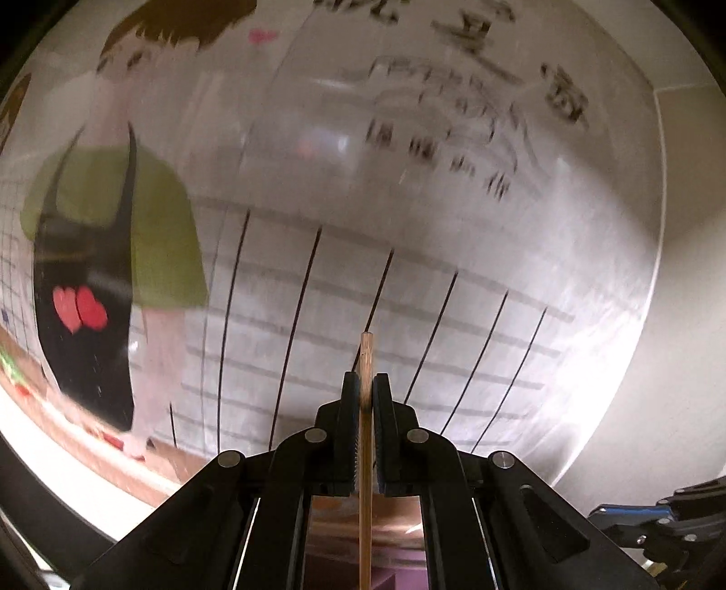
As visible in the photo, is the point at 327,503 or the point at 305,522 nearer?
the point at 305,522

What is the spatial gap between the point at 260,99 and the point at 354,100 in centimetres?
5.3

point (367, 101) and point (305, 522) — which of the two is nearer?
point (305, 522)

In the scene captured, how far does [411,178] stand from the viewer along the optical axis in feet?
0.457

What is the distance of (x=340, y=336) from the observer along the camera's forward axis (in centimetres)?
16.0

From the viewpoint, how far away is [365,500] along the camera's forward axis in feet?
0.352

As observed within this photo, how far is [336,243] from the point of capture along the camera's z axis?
0.145 m

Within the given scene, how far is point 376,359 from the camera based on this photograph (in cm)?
16.6

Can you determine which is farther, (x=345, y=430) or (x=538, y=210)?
(x=538, y=210)

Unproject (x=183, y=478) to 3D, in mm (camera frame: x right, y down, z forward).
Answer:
(-167, 159, 181)

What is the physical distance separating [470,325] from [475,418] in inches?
3.14

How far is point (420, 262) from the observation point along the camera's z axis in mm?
153

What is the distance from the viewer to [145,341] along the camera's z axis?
146 millimetres

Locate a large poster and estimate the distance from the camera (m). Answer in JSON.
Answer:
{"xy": [409, 272], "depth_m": 0.154}

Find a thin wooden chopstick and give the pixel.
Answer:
(365, 454)

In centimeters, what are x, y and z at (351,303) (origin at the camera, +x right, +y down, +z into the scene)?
(-0.7, -0.2, 15.5)

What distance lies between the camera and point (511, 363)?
18.0 centimetres

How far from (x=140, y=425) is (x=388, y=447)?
8.85 inches

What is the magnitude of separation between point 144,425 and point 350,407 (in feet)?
0.672
